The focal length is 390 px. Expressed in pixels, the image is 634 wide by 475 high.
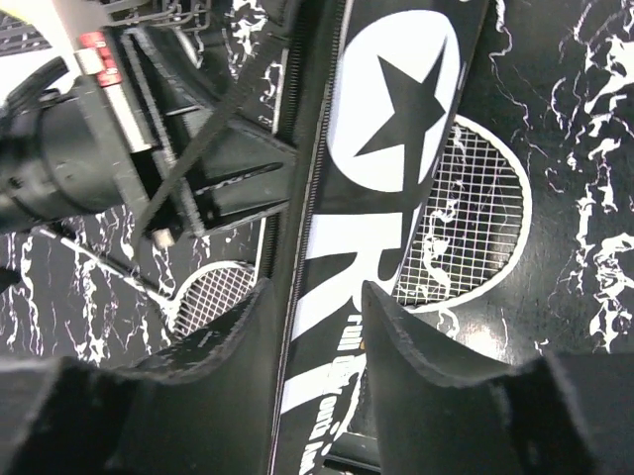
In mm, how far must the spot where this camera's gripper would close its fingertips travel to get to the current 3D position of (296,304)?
80

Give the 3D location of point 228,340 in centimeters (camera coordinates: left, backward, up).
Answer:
(2.1, -8.8, -2.3)

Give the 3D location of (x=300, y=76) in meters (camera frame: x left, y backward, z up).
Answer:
(0.009, -0.176, 0.075)

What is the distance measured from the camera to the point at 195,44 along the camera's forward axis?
1.462 feet

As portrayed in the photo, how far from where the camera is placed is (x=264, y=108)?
418 mm

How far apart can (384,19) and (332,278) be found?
141 mm

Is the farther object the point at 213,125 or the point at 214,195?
the point at 214,195

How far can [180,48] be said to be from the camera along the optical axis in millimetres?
192

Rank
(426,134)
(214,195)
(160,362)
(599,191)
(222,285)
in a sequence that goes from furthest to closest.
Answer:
(222,285), (599,191), (426,134), (214,195), (160,362)

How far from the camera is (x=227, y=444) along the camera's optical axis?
0.07m

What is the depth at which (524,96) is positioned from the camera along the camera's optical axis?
324 mm

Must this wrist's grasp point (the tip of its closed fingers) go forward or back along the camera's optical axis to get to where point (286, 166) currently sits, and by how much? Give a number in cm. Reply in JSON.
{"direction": "forward", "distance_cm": 5.3}

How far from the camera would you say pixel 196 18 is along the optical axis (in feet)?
1.45

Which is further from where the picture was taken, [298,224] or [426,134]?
[426,134]

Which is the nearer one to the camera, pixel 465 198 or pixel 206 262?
pixel 465 198

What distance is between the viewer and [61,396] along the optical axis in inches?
1.30

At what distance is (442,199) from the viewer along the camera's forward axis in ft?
1.16

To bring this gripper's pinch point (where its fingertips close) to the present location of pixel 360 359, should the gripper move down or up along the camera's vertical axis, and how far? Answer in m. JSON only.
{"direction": "down", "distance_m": 0.069}

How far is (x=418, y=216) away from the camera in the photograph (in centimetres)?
26.3

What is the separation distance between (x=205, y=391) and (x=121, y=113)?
0.478ft

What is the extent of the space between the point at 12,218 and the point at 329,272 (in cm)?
16.9

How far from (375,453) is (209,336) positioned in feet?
1.23

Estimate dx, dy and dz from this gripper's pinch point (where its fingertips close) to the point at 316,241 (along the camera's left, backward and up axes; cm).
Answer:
(0.1, -6.6, 1.9)

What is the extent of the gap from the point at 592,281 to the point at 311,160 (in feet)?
0.88

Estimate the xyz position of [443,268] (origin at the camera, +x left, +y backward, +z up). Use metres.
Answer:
(-0.113, -0.357, -0.025)

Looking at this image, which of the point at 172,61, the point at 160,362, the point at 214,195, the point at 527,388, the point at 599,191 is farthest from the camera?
the point at 599,191

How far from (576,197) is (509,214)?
51mm
